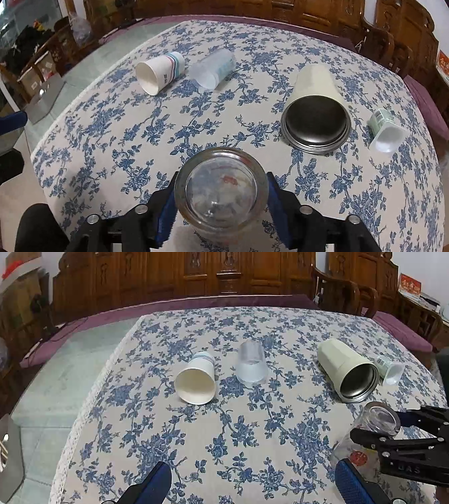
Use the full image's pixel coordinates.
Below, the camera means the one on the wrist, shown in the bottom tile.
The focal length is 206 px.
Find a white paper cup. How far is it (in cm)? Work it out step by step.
Location: (196, 383)
Edges: (185, 367), (215, 394)
Apparent size = sqrt((215 - 185)^2 + (394 - 367)^2) = 40 px
Real size ≈ 6.6 cm
Distance = focal length * real size / apparent size = 206 * 6.6 / 40 = 34.0 cm
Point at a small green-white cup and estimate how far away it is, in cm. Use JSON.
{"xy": [391, 373], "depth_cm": 40.8}
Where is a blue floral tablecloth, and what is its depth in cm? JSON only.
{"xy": [254, 445], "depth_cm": 29.6}
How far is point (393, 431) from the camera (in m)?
0.19
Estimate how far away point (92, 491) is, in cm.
21.0
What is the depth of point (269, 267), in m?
1.16
